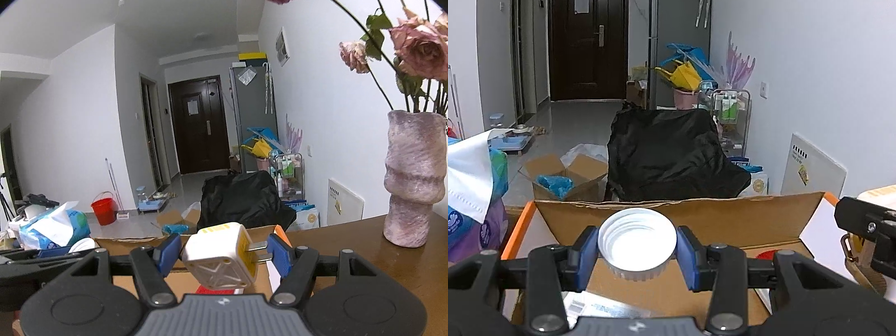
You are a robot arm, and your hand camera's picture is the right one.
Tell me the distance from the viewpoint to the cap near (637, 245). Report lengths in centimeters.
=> Estimated at 13.6 cm.
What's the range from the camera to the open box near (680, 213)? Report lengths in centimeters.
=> Somewhere near 30.0 cm.
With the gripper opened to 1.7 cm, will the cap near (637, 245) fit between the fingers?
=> no
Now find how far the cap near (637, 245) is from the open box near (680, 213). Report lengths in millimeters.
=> ~170 mm
